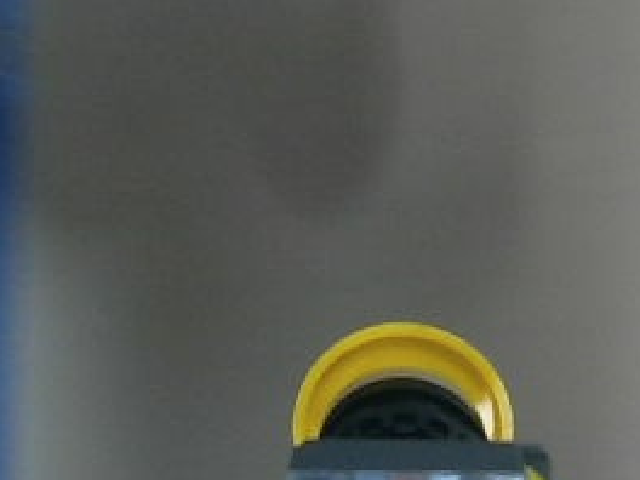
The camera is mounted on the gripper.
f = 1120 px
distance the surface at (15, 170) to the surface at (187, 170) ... 5.0 centimetres.
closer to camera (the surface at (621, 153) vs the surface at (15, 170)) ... The surface at (15, 170).
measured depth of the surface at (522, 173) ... 36.4 centimetres.
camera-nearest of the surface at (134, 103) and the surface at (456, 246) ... The surface at (134, 103).
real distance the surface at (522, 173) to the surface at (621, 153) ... 3.7 centimetres.
